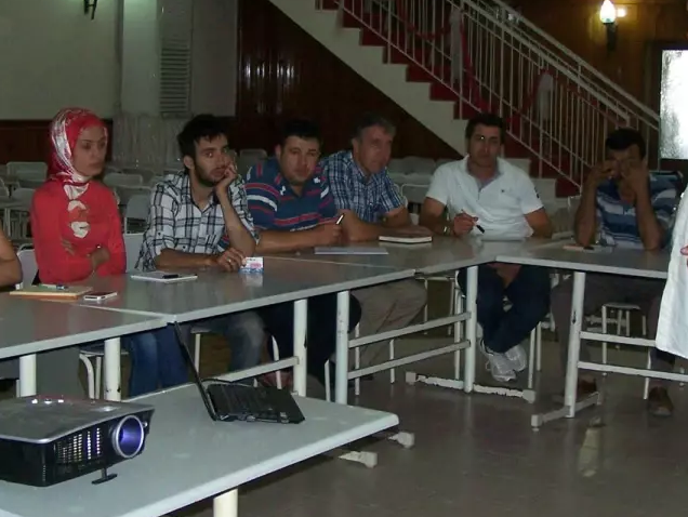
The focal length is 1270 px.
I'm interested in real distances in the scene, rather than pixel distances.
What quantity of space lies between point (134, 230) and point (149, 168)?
77.8 inches

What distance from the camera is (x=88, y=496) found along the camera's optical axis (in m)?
2.11

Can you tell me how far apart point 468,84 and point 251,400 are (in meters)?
8.82

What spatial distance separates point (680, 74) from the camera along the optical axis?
12771mm

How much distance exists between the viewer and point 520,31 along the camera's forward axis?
37.5 ft

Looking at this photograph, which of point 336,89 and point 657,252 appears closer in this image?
point 657,252

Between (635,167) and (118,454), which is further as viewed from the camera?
(635,167)

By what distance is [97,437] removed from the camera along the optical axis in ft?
7.09

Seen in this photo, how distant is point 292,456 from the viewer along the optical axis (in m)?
2.40

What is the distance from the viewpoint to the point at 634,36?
1263 centimetres

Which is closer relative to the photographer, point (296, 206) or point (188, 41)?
point (296, 206)

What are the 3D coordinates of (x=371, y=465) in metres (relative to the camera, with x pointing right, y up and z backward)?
(0.10, -0.75, -4.65)

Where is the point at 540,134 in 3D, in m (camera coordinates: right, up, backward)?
(1.69, 1.06, -10.85)

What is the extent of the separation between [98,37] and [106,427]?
385 inches

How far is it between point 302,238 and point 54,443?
3.25m

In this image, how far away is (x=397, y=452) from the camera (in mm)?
4841

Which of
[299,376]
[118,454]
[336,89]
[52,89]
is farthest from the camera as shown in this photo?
[336,89]

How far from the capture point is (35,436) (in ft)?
6.84

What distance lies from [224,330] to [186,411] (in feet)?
7.41

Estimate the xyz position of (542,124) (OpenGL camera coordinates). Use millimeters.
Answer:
(1721, 1157, -10947)

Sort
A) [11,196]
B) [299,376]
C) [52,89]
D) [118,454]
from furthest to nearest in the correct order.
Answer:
1. [52,89]
2. [11,196]
3. [299,376]
4. [118,454]

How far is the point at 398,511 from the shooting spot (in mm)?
4200

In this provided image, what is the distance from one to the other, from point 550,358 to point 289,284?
256 cm
